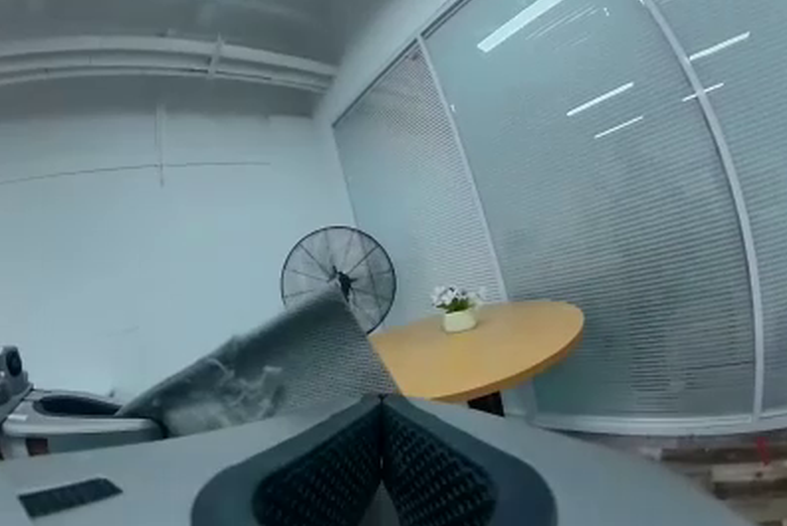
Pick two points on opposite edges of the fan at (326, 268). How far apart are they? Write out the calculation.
Real span ≈ 77.9 cm
Endpoints: (287, 255), (396, 293)
Apparent span = √((396 - 287)² + (293 - 255)²) = 115 px
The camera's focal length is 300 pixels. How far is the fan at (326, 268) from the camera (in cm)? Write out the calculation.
Depth = focal length · real span / apparent span = 300 · 77.9 / 115 = 203.2 cm
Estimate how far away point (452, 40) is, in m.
1.474
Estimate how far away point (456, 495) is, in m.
0.064
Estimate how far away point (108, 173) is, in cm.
159.3
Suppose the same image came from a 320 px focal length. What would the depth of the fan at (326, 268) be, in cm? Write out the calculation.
Depth = focal length · real span / apparent span = 320 · 77.9 / 115 = 216.8 cm
